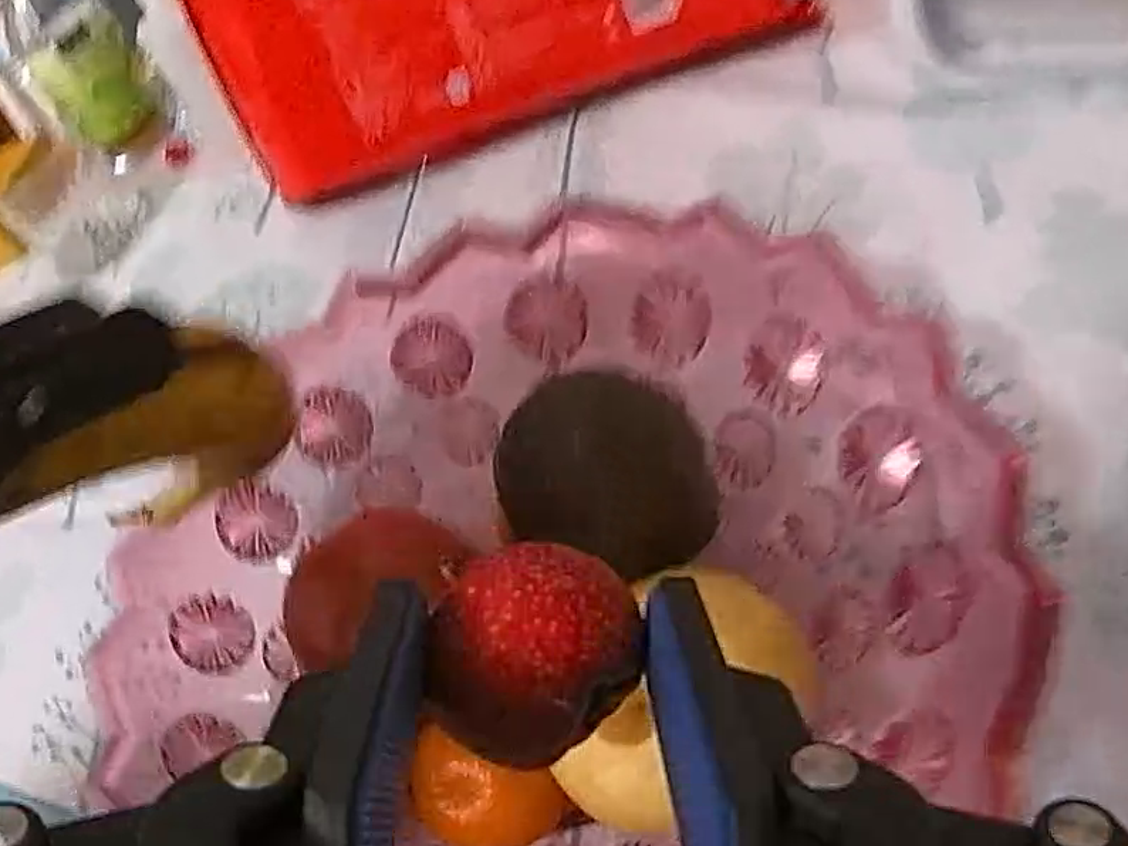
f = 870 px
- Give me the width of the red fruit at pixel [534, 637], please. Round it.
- approx. 3 centimetres
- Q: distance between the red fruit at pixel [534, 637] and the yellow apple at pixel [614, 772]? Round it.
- approx. 10 centimetres
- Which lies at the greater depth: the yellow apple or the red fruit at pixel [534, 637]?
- the yellow apple
